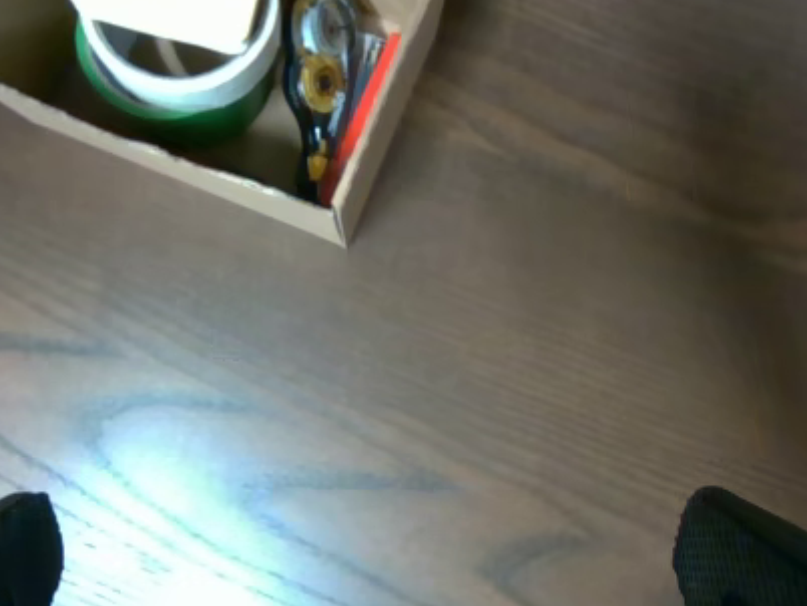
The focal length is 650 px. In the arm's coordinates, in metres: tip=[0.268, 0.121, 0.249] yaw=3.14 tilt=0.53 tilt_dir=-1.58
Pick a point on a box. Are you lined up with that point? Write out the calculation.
Box: at (1, 21)
Going straight down, the gripper lands at: (365, 417)
Error right in the image ≈ -0.170 m
Error up in the image ≈ 0.187 m
Image right, in the arm's axes = (cos(yaw), sin(yaw)) = (cos(3.14), sin(3.14)) = (-1.000, 0.002)
Image up, in the arm's axes = (-sin(yaw), cos(yaw)) = (-0.002, -1.000)
Move = error right × image right + error up × image up = -0.170 × (-1.000, 0.002) + 0.187 × (-0.002, -1.000) = (0.170, -0.187) m
Goal = tip + move = (0.268, 0.121) + (0.170, -0.187) = (0.438, -0.066) m
Length of the move = √(0.170² + (-0.187)²) = 0.253 m
Lined up (within 0.02 m)? 0.253 ≥ 0.02, so no
